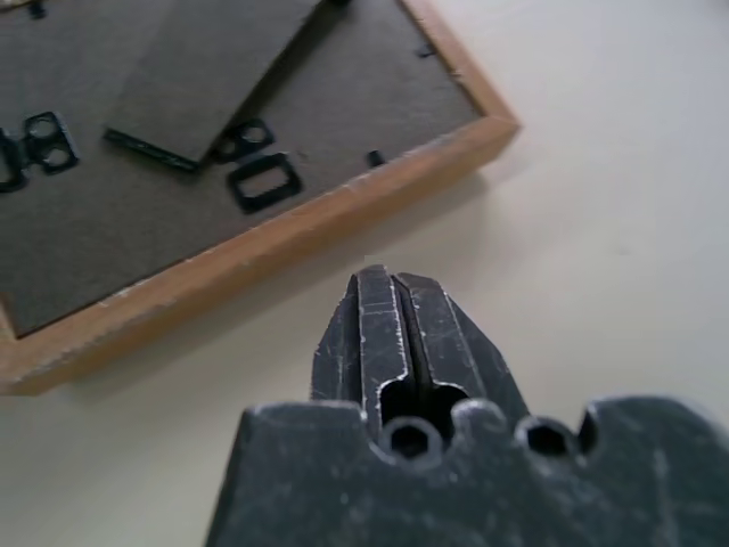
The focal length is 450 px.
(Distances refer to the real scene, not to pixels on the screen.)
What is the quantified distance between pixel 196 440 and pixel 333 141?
3.85 inches

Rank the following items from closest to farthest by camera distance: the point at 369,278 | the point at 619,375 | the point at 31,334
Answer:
1. the point at 369,278
2. the point at 31,334
3. the point at 619,375

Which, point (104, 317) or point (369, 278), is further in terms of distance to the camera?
point (104, 317)

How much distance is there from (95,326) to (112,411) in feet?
0.10

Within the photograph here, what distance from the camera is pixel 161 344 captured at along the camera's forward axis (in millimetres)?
138

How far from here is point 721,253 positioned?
0.17 m

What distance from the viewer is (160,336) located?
0.443 ft

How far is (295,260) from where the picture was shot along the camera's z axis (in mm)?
146

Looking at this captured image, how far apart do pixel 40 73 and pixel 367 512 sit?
15.7 cm

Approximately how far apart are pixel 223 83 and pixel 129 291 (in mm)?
68

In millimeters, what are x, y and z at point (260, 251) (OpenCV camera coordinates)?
(-27, -6, 126)

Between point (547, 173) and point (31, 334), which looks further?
point (547, 173)

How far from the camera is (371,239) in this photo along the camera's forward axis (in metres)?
0.16

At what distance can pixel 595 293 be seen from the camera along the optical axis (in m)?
0.16

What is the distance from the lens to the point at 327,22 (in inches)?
6.00

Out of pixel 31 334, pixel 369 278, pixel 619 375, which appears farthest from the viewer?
pixel 619 375

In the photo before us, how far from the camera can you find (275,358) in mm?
140

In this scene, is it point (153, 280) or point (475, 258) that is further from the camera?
point (475, 258)

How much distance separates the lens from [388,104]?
0.478 ft

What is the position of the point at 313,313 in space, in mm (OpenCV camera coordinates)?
(-15, 13, 147)

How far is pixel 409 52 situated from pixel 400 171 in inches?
1.84

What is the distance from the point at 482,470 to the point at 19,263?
12.4cm

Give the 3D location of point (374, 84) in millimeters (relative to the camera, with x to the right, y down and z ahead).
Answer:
(5, -62, 147)
